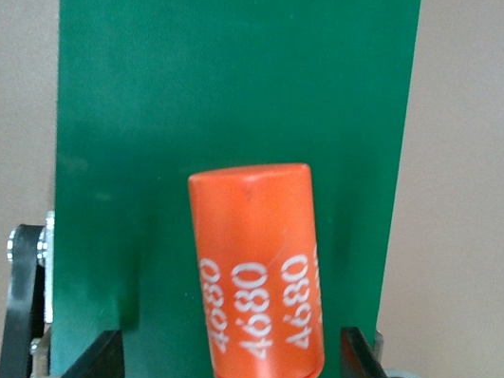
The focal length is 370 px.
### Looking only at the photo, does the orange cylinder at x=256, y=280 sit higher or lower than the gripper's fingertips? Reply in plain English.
The orange cylinder at x=256, y=280 is higher in the photo.

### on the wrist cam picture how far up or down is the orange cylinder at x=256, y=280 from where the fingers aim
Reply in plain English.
Go 39 mm up.

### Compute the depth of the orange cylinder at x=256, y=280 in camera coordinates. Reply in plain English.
About 119 mm from the camera.

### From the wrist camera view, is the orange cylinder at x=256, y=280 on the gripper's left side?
No.

